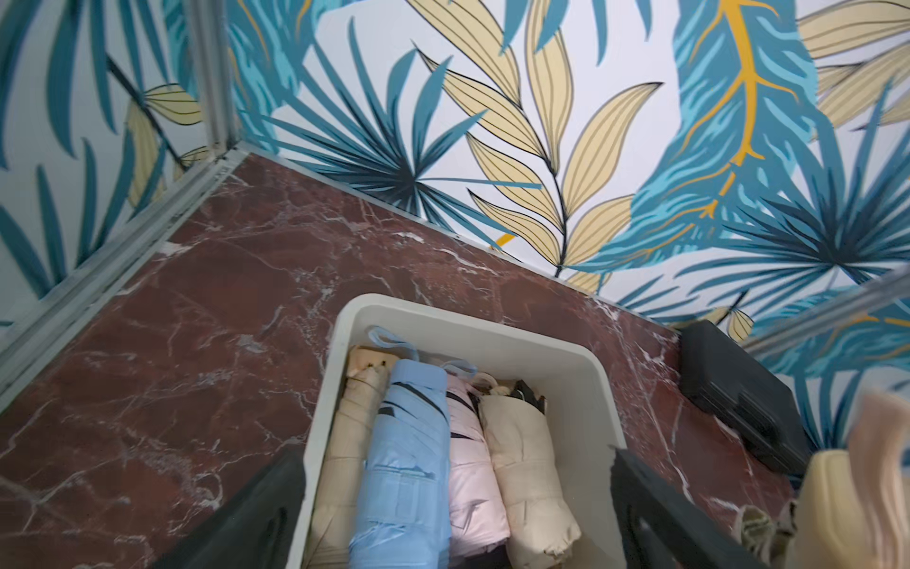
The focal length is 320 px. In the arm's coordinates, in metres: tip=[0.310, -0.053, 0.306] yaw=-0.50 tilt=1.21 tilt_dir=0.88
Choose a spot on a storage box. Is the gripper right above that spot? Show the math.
Storage box: at (557, 366)
Spot straight below the gripper: (335, 524)
Offset right in the image ≈ 0.218 m
Offset up in the image ≈ 0.149 m
Image right, in the arm's axes = (cos(yaw), sin(yaw)) = (cos(-0.50), sin(-0.50)) = (0.878, -0.479)
Image up, in the arm's axes = (-sin(yaw), cos(yaw)) = (0.479, 0.878)
Move = offset right * image right + offset up * image up = 0.218 * (0.878, -0.479) + 0.149 * (0.479, 0.878) = (0.263, 0.026) m
New position = tip + move = (0.310, -0.053) + (0.263, 0.026) = (0.573, -0.027) m
Distance to move = sqrt(0.263^2 + 0.026^2) = 0.264 m
Lined up (within 0.02 m)? 0.264 >= 0.02, so no
